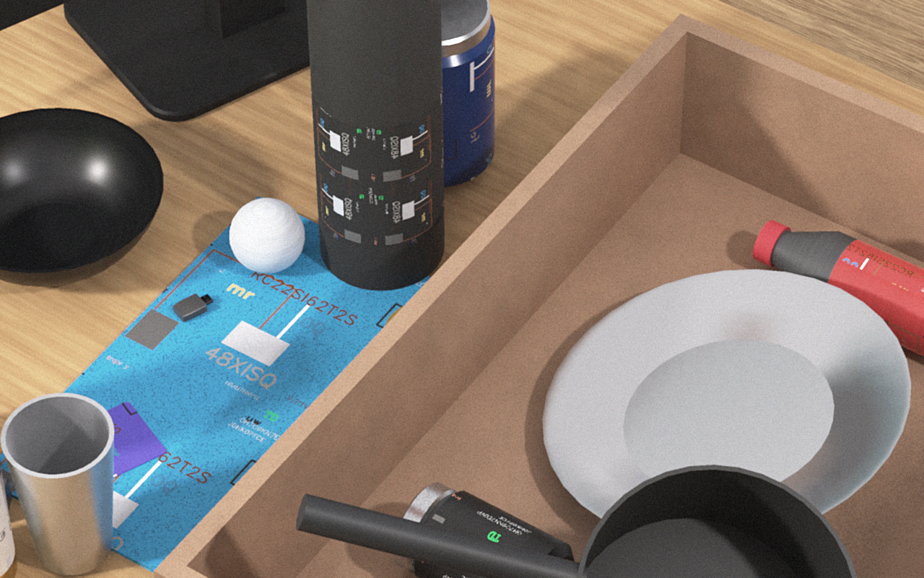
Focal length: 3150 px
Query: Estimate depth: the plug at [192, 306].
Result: approximately 217 cm
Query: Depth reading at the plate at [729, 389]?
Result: approximately 208 cm
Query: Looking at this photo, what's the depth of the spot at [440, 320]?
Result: approximately 204 cm
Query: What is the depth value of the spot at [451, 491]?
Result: approximately 199 cm
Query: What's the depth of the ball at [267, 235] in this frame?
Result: approximately 216 cm
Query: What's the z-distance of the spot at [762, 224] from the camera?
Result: approximately 223 cm
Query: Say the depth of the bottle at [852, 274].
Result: approximately 213 cm
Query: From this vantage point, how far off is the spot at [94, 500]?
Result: approximately 196 cm
